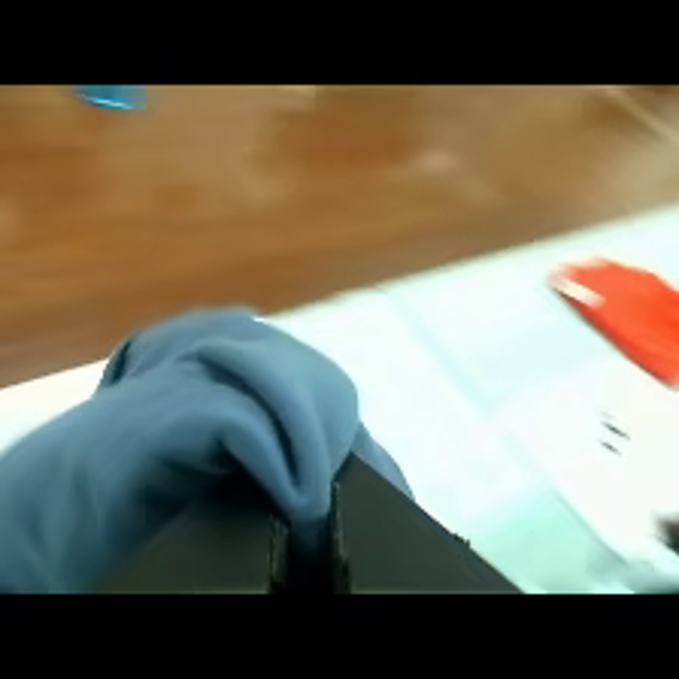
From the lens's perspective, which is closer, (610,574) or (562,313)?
(610,574)

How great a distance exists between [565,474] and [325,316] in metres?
0.376

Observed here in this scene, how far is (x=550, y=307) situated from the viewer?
1.198 m

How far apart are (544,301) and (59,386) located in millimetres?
788

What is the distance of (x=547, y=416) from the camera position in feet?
3.331

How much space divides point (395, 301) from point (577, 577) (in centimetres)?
44.0

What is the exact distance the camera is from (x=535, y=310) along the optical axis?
3.860ft

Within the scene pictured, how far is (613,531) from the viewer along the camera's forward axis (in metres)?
0.913

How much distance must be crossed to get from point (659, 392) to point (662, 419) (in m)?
0.061

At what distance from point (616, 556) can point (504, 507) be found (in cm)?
15.3

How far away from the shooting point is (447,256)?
1.241 metres

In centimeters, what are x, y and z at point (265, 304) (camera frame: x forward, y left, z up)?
(100.9, 7.1, 6.5)

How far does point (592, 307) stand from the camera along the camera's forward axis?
1232 millimetres

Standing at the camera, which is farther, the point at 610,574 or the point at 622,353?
the point at 622,353

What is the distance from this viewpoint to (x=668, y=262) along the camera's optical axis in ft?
4.853

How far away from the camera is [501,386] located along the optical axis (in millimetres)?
1021

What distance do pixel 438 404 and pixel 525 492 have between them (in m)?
0.154

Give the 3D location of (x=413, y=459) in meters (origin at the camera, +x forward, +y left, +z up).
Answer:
(0.873, -0.116, -0.130)

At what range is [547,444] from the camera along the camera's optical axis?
976 millimetres

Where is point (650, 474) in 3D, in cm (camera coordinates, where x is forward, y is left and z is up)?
(101.2, -46.4, -17.1)
